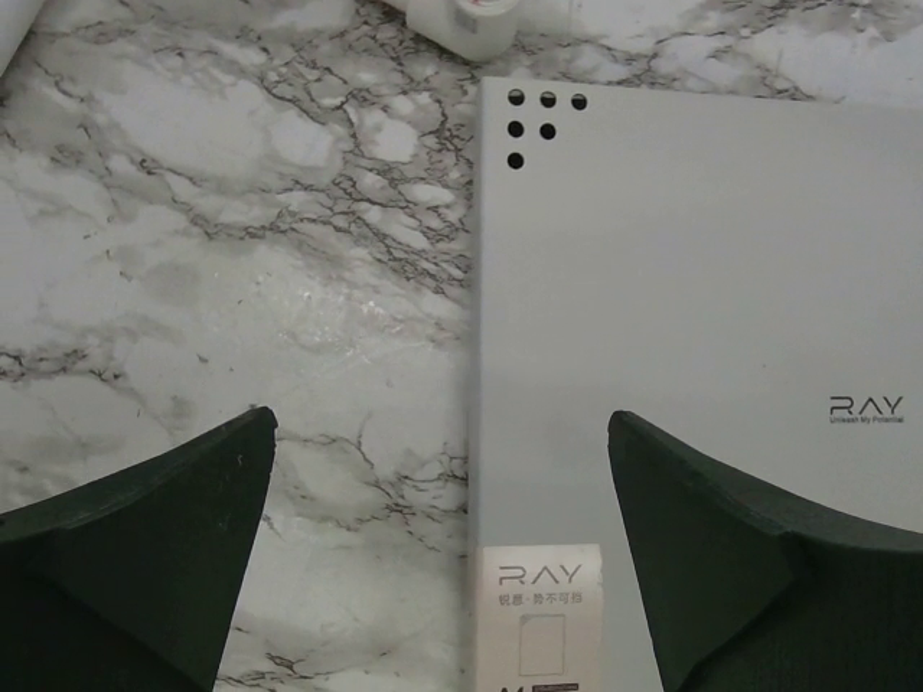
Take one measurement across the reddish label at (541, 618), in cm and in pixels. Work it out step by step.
True size ≈ 5.9 cm
Opposite edges: (475, 618), (602, 618)
Size in the image = 602 − 475 = 127 px
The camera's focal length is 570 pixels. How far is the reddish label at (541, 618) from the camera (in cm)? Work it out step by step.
Depth = focal length × true size / size in the image = 570 × 5.9 / 127 = 26.5 cm
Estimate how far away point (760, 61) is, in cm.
28.4
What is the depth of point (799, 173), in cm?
28.3
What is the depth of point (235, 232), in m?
0.271
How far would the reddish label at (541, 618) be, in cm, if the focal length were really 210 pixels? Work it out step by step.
Depth = focal length × true size / size in the image = 210 × 5.9 / 127 = 9.8 cm
